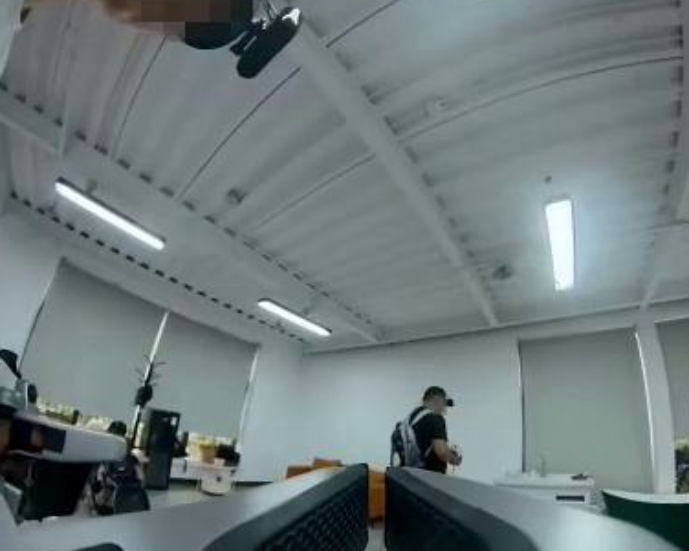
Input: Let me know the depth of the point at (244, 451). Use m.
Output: 4.02
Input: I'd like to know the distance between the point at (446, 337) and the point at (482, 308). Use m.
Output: 1.06
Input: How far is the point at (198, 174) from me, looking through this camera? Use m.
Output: 2.22
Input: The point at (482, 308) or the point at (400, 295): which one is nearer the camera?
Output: point at (482, 308)
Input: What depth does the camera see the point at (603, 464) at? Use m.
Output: 1.78
